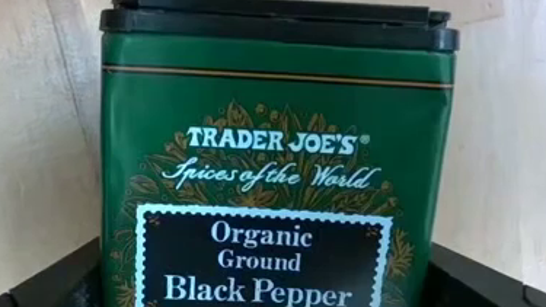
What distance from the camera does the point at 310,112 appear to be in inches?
2.94

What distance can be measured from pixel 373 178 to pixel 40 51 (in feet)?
0.25

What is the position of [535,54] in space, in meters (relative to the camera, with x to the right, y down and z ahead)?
(0.057, -0.022, 0.112)

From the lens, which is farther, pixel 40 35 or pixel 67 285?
pixel 40 35

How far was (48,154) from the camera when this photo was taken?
105mm

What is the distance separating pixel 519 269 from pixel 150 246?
0.09 meters

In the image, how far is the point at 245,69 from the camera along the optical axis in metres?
0.07

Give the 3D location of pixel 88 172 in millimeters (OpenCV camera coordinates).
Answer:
(-43, 4, 107)

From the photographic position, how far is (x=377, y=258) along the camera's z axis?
0.08 meters

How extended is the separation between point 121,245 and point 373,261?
0.04 m

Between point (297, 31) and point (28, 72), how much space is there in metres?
0.07

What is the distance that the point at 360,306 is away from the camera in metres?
0.08

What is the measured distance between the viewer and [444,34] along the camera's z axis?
0.247 feet

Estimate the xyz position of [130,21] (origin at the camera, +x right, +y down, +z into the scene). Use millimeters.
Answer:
(-21, -20, 69)

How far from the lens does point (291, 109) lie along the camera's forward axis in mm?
74

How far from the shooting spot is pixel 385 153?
0.08m

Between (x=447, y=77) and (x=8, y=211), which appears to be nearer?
(x=447, y=77)

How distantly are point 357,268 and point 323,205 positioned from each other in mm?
12

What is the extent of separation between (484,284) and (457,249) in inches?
1.44

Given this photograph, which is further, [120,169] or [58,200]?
[58,200]

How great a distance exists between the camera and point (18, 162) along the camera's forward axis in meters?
0.10
